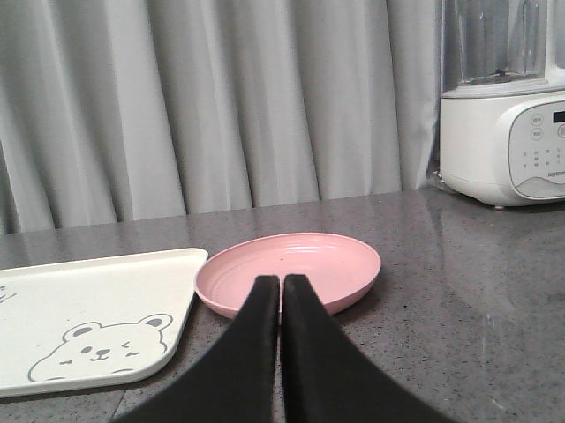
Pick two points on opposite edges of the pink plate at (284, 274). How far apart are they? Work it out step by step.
Actual size ≈ 19.4 cm
Opposite edges: (196, 278), (379, 270)
Apparent size = √((379 - 196)² + (278 - 270)²) = 183 px
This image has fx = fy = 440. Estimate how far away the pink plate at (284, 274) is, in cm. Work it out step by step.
Depth = focal length · actual size / apparent size = 440 · 19.4 / 183 = 46.6 cm
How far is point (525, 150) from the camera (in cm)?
59.8
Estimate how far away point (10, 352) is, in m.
0.41
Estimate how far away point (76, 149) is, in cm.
79.5
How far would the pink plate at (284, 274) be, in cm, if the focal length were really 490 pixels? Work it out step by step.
Depth = focal length · actual size / apparent size = 490 · 19.4 / 183 = 51.9 cm
